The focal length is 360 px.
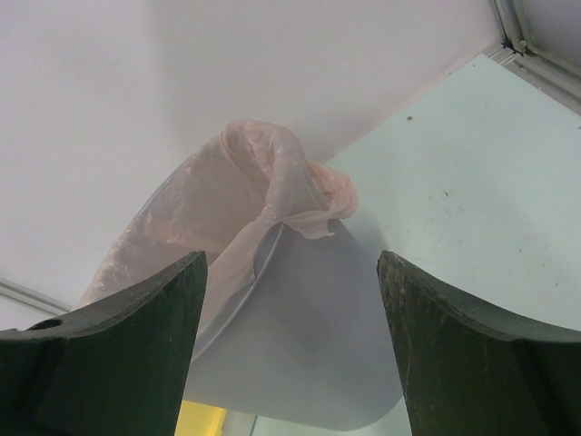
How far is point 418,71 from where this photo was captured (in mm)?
621

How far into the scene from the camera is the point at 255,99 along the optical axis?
0.63 metres

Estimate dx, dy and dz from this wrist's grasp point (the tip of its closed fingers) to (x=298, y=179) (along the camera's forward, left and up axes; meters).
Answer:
(0.084, -0.004, 0.044)

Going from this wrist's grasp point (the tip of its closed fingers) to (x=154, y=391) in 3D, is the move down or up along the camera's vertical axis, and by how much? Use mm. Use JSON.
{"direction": "down", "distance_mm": 29}

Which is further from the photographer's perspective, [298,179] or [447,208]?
[447,208]

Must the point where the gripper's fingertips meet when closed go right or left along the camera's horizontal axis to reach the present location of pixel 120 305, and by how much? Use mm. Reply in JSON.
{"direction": "left", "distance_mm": 42}

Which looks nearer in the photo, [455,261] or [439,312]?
[439,312]

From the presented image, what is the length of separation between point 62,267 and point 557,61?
1064 mm

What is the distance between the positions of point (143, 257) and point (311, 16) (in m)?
0.44

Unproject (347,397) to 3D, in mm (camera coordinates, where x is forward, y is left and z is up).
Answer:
(317, -47, -158)

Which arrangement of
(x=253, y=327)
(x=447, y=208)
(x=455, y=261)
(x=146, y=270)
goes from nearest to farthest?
(x=253, y=327) < (x=146, y=270) < (x=455, y=261) < (x=447, y=208)

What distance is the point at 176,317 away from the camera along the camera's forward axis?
0.11 meters

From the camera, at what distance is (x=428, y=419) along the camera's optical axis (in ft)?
0.32

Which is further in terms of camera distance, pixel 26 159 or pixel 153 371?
pixel 26 159

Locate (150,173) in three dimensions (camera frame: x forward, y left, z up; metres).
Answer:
(0.704, 0.287, 0.094)

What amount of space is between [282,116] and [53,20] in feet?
1.23

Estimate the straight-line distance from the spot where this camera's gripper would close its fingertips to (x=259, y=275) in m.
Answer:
0.06

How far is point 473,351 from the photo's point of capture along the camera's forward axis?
0.235 feet

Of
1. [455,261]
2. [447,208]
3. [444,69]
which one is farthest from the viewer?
[444,69]

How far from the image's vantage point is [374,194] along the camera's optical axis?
0.56 m

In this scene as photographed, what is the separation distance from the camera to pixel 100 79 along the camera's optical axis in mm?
577

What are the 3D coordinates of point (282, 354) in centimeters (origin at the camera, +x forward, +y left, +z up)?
(24.9, 0.8, -9.4)

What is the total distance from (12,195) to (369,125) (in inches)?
28.45

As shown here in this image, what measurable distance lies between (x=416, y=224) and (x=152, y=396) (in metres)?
0.44

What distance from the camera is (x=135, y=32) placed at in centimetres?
53.8

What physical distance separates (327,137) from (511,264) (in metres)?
0.41

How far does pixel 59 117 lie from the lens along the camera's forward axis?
611 mm
